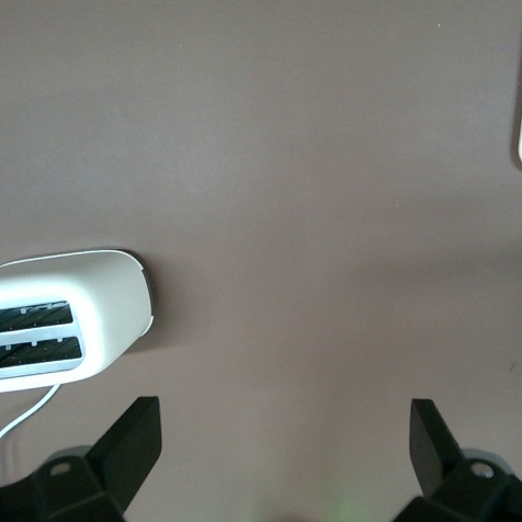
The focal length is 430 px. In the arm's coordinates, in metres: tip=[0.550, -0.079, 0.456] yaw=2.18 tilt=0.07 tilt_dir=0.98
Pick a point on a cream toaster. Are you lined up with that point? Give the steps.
Cream toaster: at (49, 324)
Going straight down, the gripper lands at: (296, 256)
Gap right in the image ~ -0.286 m
Gap up in the image ~ -0.054 m
Image right, in the arm's axes = (cos(yaw), sin(yaw)) = (cos(2.18), sin(2.18)) = (-0.572, 0.820)
Image up, in the arm's axes = (-sin(yaw), cos(yaw)) = (-0.820, -0.572)
Move = gap right * image right + gap up * image up = -0.286 * (-0.572, 0.820) + (-0.054) * (-0.820, -0.572) = (0.208, -0.204) m
Target = tip + move = (0.550, -0.079) + (0.208, -0.204) = (0.758, -0.283) m
Length of the move = sqrt(0.208**2 + (-0.204)**2) = 0.291 m
Lined up (within 0.02 m)? 0.291 >= 0.02, so no
